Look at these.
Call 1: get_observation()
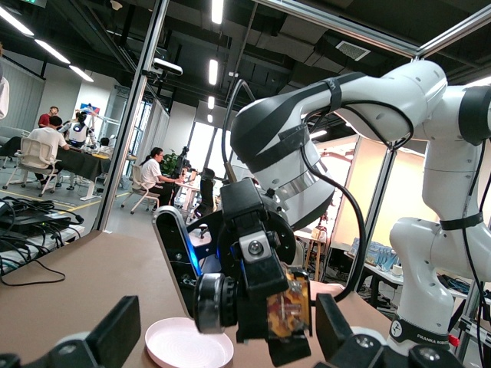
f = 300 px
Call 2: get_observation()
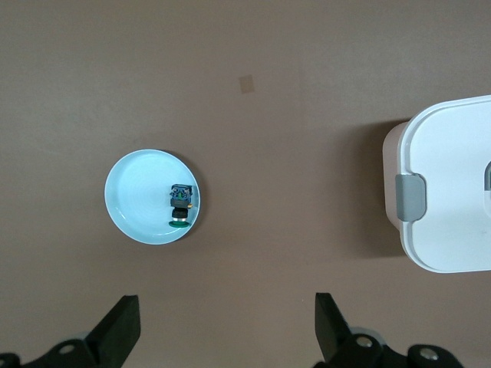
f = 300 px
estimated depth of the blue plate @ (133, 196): 57.6 cm
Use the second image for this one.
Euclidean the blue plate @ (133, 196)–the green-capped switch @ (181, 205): 10.4 cm
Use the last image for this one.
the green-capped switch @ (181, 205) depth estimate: 54.8 cm
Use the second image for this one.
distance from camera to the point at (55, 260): 61.4 cm
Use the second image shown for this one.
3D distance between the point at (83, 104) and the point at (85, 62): 7.6 cm
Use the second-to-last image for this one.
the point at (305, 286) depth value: 22.7 cm
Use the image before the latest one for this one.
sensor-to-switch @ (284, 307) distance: 22.1 cm
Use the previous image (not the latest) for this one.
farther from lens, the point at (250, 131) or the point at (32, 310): The point at (32, 310)
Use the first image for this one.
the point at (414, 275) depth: 70.7 cm
